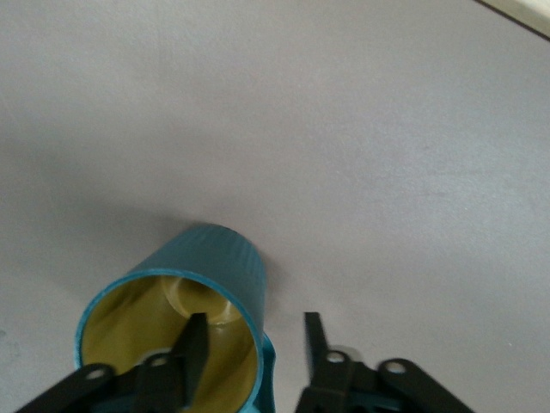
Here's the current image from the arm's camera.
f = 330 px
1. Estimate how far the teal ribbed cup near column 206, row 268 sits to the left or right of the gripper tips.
Best guess: 2.3 cm to the left.
